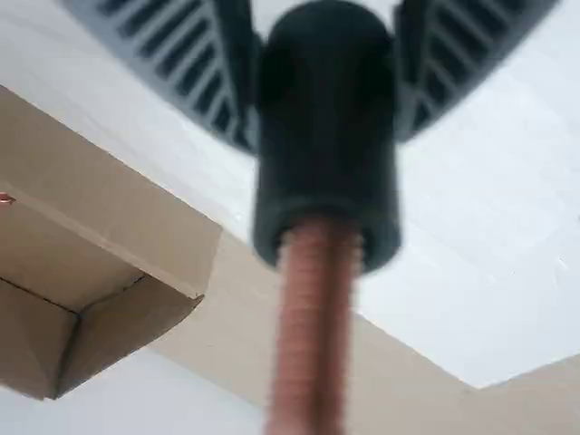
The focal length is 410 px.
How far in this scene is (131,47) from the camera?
96 mm

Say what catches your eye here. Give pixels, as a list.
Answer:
- black sleeve (326, 127)
